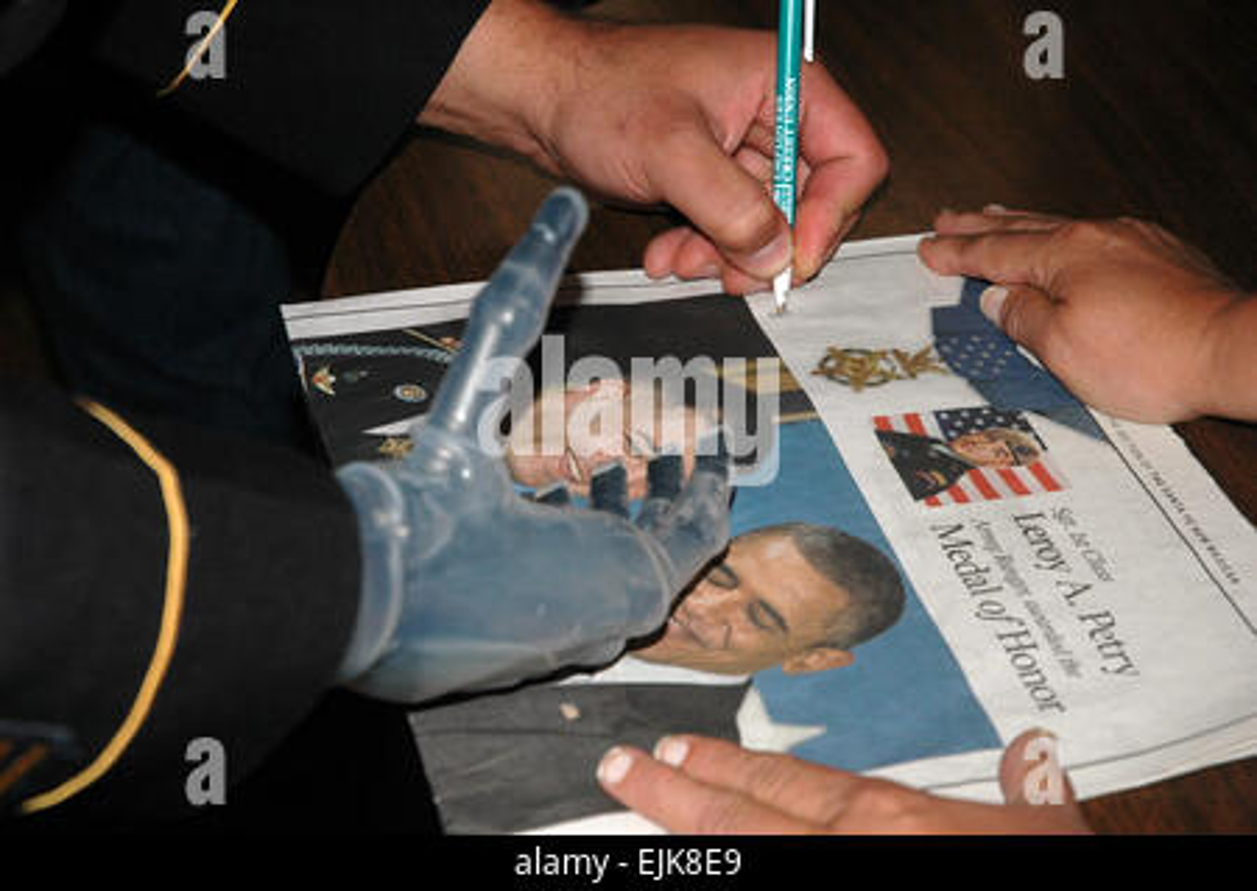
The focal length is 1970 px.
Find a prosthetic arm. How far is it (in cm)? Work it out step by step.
Location: (501, 543)
Endpoints: (473, 688), (579, 196)
Span in pixels = sqrt((579 - 473)**2 + (688 - 196)**2) = 503 px
Actual span ~ 17.0 cm
Depth = focal length * actual span / span in pixels = 1970 * 17.0 / 503 = 66.6 cm
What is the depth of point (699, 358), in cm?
85.6
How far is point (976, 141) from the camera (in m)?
1.00
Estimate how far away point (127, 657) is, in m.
0.60
